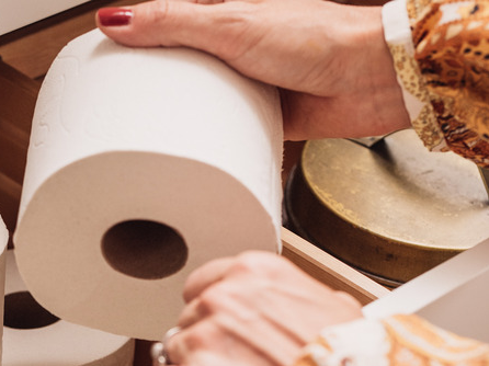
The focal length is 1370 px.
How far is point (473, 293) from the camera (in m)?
0.58
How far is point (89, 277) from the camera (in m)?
0.61
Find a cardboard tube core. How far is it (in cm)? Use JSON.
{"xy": [144, 249], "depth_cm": 62.2}
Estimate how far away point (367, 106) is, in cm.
67.3
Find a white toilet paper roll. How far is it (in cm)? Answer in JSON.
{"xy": [144, 180], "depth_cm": 55.8}
